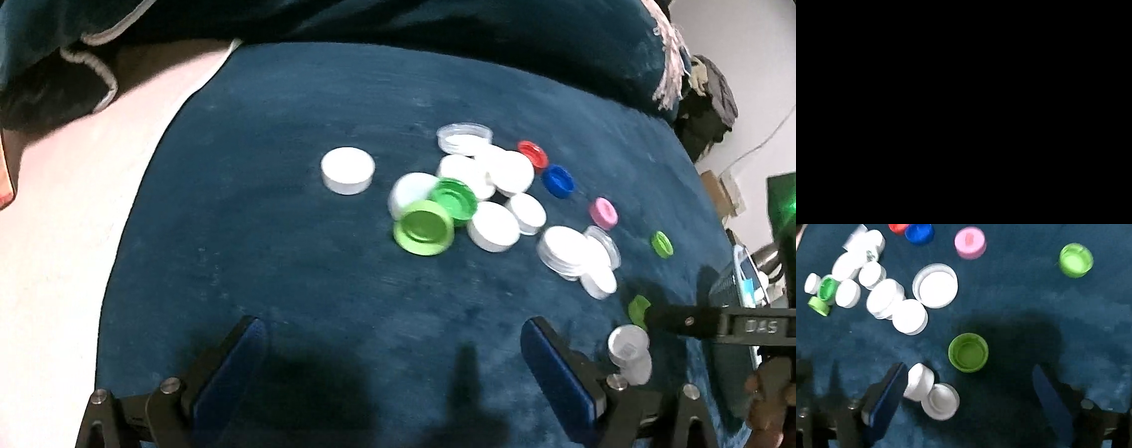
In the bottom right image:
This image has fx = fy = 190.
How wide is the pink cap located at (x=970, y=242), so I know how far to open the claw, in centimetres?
~3.0 centimetres

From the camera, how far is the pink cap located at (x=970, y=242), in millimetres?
~170 millimetres

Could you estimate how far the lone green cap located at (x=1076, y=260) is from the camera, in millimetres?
~145 millimetres

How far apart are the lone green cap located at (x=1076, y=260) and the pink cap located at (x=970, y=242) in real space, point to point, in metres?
~0.101 metres

